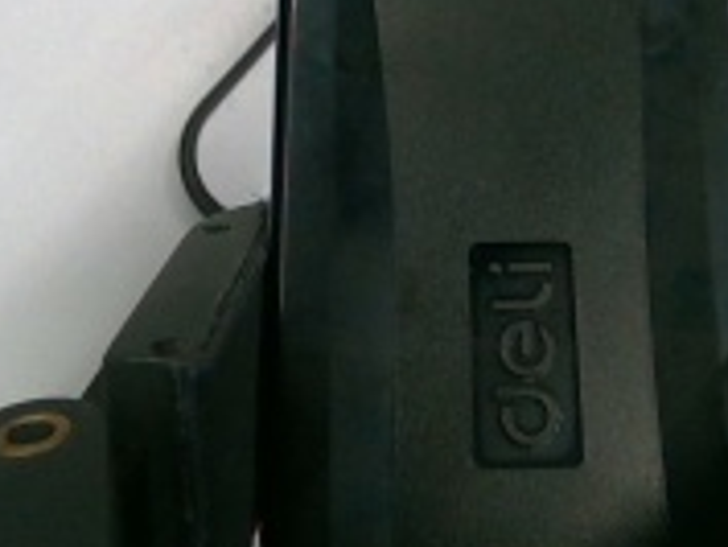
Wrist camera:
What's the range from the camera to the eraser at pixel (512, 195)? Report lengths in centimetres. 7.7 cm
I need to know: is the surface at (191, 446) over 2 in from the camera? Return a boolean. True
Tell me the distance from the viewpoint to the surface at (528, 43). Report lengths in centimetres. 8.0 cm
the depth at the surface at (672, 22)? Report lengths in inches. 3.1 in
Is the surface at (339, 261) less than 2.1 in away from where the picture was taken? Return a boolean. False
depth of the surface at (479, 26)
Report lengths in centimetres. 8.1 cm
